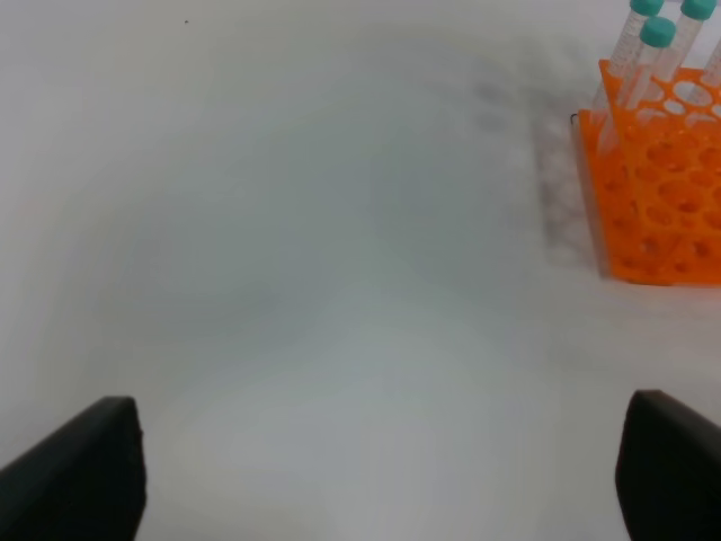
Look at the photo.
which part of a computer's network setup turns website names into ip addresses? dns
distance from camera to the rack near (666, 193) (mm)? Leave out the unit. 438
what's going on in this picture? an orange rack holding a few clear tubes with teal caps sits at the right side of a mostly empty pale grey surface, with two dark gripper fingers at the bottom corners.
For the spot at pixel (157, 29) and the bare white table near (314, 282), how much farther from the camera is the first (mm)? Leave out the unit. 139
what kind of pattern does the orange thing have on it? rows of round holes
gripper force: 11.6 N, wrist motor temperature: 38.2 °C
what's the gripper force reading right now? the gripper force is 11.6 N.
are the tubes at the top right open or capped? capped
